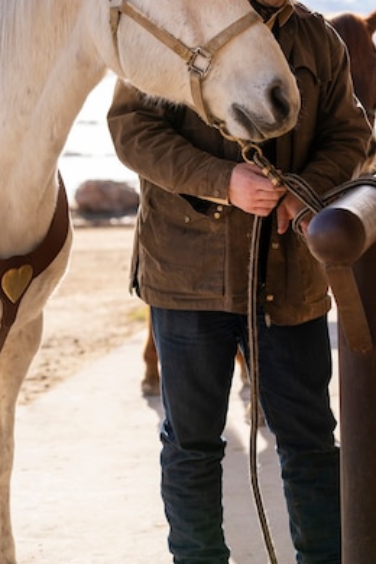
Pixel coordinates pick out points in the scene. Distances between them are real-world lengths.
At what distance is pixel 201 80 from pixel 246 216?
494 millimetres

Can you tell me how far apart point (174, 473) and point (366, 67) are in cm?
280

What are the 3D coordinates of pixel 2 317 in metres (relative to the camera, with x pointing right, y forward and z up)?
(-0.53, 3.39, -0.10)

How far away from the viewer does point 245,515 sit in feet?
14.9

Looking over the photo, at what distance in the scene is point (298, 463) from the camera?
3.33 metres

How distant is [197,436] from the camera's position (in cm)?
330

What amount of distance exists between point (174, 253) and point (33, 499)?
6.09 feet

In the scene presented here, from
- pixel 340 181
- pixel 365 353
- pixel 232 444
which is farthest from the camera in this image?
pixel 232 444

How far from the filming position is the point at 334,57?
328cm

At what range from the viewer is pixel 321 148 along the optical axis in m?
3.27

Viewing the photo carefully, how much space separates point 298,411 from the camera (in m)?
3.28

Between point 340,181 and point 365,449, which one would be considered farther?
point 340,181

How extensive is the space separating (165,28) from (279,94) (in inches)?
14.5

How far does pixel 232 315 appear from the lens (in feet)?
10.8

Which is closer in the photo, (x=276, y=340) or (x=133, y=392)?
(x=276, y=340)

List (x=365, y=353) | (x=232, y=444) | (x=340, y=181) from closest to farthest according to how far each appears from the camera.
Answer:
(x=365, y=353) → (x=340, y=181) → (x=232, y=444)

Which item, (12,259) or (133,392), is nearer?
(12,259)

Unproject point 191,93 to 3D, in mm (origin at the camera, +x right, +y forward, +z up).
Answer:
(9, 2905, 461)

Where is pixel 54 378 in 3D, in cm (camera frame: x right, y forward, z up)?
(-80, 717, -58)

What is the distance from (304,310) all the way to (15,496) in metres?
2.01

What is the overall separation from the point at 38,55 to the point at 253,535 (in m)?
1.98

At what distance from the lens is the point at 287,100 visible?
277cm

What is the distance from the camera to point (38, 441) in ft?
18.4
